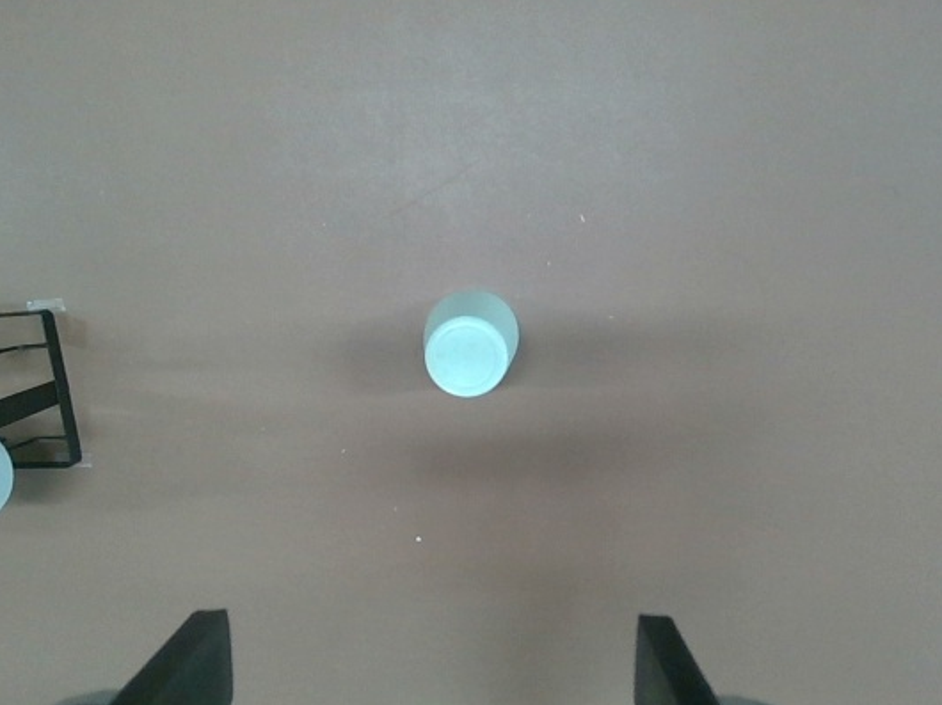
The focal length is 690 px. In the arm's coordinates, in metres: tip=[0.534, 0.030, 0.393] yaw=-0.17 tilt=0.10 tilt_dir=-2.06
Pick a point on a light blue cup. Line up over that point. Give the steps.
Light blue cup: at (471, 334)
Spot straight below the gripper: (479, 373)
Error right in the picture ≈ -0.005 m
Error up in the picture ≈ 0.028 m
Picture right, in the arm's axes = (cos(yaw), sin(yaw)) = (cos(-0.17), sin(-0.17)) = (0.986, -0.169)
Picture up, in the arm's axes = (-sin(yaw), cos(yaw)) = (0.169, 0.986)
Move = error right · picture right + error up · picture up = -0.005 · (0.986, -0.169) + 0.028 · (0.169, 0.986) = (0.000, 0.028) m
Goal = tip + move = (0.534, 0.030) + (0.000, 0.028) = (0.534, 0.058) m
Distance to move = √(0.000² + 0.028²) = 0.028 m
Lined up to begin with (within 0.02 m)? 0.028 ≥ 0.02, so no
